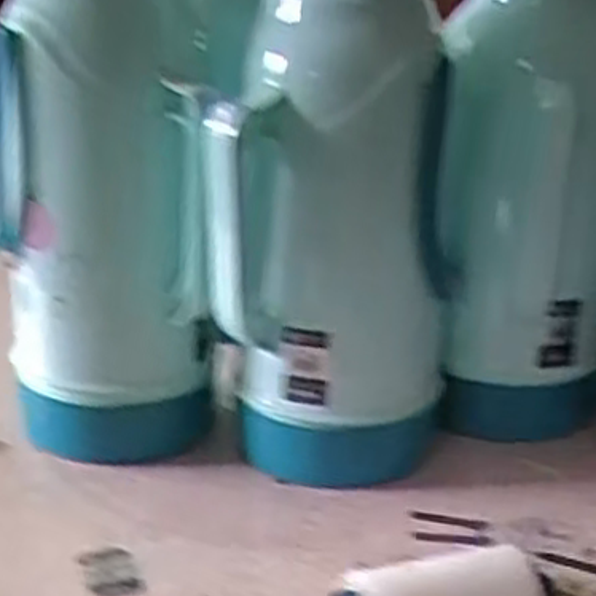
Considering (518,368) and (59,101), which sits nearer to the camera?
(59,101)

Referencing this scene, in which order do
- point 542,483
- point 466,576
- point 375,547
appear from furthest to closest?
point 542,483 → point 375,547 → point 466,576

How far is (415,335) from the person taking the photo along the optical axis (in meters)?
0.828

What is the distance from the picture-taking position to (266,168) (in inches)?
29.13

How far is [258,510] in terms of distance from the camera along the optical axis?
0.760m

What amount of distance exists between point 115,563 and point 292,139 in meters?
0.296

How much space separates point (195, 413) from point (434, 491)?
0.642ft

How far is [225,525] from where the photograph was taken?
0.742 metres

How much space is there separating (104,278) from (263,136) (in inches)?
6.42

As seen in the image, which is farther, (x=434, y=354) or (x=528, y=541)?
(x=434, y=354)

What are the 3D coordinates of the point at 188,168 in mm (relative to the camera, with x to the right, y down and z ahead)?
(-74, -87, 752)

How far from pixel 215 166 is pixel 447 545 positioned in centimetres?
29.8

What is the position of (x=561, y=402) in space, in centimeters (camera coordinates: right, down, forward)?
(20.5, 8.1, 84.4)

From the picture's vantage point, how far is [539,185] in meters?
0.926

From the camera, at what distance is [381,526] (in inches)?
29.15

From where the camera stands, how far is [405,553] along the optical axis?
2.358ft

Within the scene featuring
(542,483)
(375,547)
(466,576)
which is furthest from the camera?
(542,483)

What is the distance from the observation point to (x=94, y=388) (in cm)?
80.8

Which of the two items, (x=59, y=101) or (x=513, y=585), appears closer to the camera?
(x=513, y=585)

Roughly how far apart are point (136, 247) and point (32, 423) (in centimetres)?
17.4

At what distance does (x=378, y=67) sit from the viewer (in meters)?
0.693

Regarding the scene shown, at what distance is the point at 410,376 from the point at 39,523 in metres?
0.304

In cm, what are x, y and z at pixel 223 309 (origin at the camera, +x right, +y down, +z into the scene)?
(-5.2, 0.9, 78.0)
